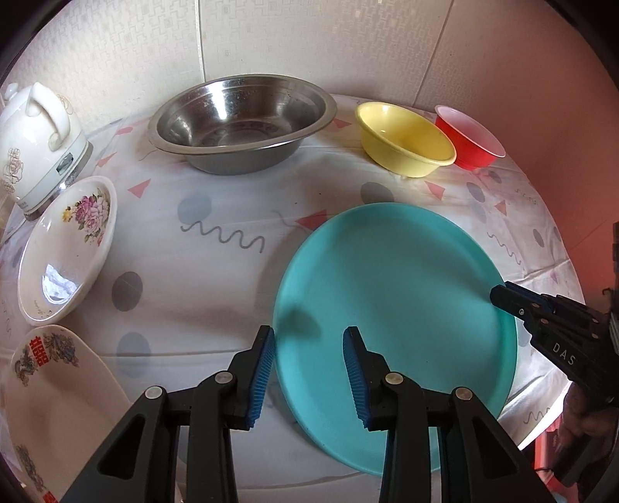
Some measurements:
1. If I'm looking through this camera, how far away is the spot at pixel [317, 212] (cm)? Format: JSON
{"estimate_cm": 18.2}
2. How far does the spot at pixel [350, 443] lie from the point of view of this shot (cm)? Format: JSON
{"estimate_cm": 11.0}
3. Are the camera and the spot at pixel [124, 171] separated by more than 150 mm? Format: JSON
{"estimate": true}
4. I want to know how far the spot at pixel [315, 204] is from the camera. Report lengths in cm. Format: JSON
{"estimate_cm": 18.6}
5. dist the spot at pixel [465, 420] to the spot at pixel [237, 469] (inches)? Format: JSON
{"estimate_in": 4.9}
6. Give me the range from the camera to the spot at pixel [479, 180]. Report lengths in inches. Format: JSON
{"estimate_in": 9.6}
